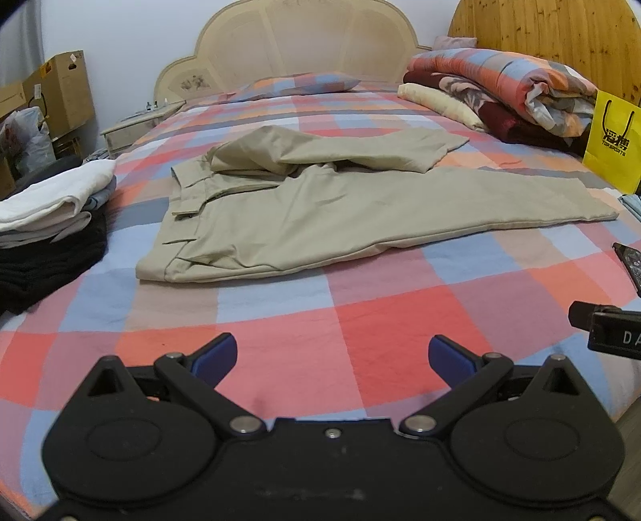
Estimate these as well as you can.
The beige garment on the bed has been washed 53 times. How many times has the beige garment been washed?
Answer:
It has been washed 53 times.
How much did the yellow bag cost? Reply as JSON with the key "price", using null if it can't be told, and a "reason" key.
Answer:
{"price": null, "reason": "The photo doesn't show what the bag cost."}
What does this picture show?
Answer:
A pair of beige pants lies spread out on a bed with a colourful checked cover, with piles of folded fabric and a yellow bag around it and a black gripper in the foreground.
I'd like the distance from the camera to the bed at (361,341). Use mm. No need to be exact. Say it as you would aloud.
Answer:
Two hundred five millimetres.
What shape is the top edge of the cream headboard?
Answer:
Curved, like an arch
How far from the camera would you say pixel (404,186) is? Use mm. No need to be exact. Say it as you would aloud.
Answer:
Four hundred four millimetres.
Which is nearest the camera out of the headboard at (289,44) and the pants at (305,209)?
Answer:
The pants.
